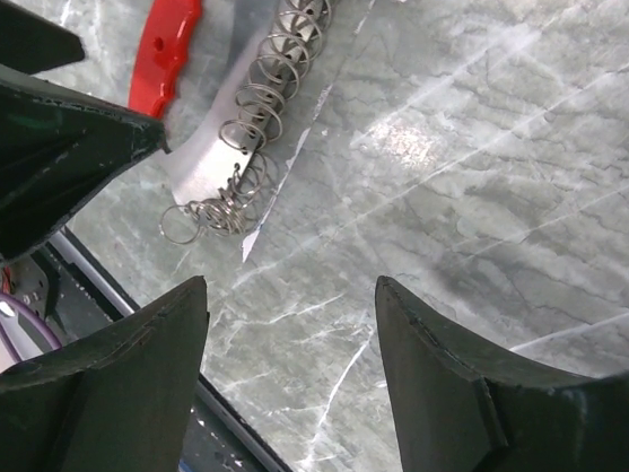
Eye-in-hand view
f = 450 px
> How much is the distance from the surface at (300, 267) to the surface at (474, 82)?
117 mm
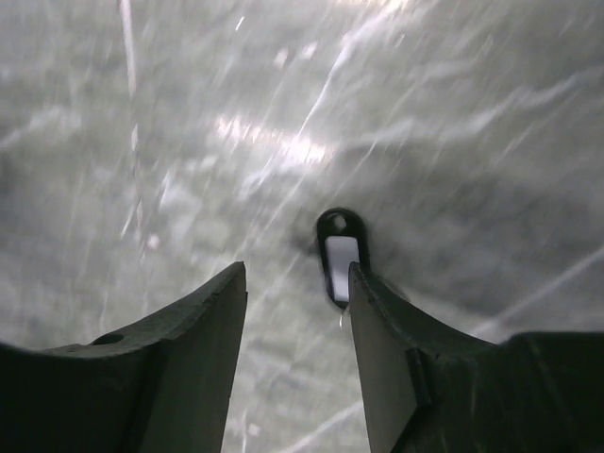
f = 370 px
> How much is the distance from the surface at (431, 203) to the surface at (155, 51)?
124 mm
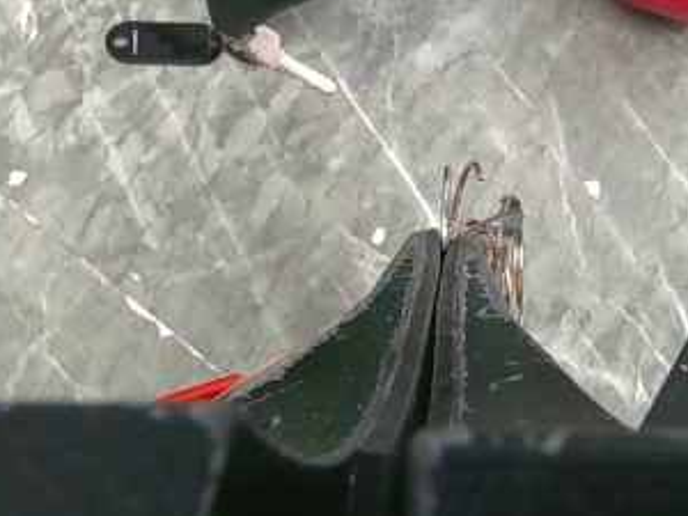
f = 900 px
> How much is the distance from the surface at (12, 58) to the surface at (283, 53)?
111 mm
